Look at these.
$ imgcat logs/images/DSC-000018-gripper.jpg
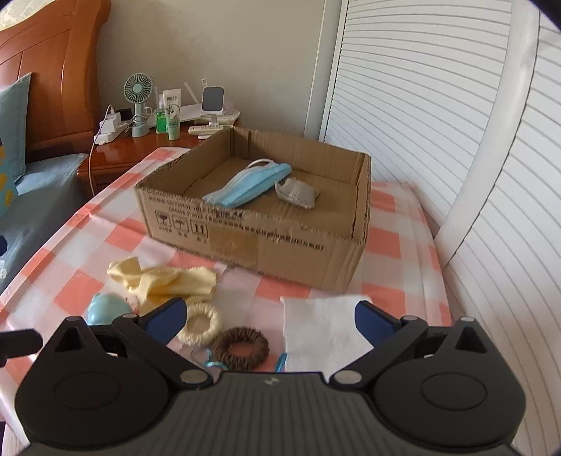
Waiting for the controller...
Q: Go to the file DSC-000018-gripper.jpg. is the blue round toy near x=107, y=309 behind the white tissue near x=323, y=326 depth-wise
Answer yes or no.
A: no
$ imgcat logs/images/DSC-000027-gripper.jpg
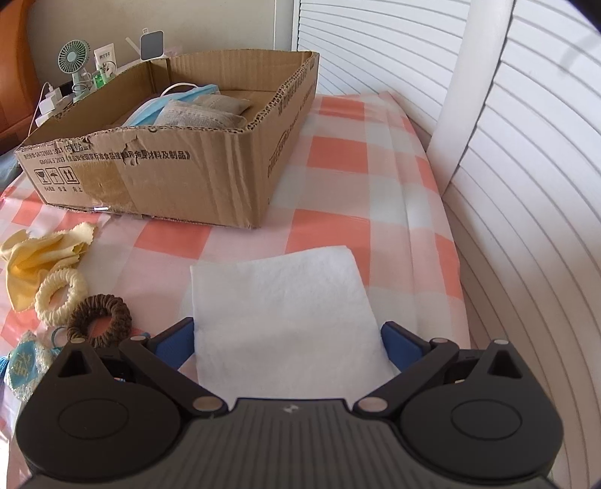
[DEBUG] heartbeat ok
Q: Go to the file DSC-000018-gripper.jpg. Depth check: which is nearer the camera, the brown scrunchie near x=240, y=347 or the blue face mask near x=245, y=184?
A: the brown scrunchie
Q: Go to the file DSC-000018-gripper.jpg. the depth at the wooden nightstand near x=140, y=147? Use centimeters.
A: 66.2 cm
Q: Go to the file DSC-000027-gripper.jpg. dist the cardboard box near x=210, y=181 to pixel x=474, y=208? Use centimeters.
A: 24.9 cm
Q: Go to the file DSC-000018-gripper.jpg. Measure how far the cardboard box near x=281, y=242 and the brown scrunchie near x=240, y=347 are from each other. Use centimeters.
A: 10.4 cm
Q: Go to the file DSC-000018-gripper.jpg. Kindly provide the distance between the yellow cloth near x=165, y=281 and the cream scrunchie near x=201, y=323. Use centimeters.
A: 5.4 cm
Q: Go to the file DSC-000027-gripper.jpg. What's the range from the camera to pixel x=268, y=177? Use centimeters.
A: 18.2 cm
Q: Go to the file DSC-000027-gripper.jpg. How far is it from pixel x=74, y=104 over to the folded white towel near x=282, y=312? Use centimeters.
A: 32.3 cm
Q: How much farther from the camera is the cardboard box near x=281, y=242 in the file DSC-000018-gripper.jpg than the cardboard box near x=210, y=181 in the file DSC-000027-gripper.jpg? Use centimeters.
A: 9.1 cm
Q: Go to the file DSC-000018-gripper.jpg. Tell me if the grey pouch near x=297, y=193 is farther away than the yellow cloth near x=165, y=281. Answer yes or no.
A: yes
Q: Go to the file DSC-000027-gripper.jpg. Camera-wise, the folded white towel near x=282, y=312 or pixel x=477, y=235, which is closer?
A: the folded white towel near x=282, y=312
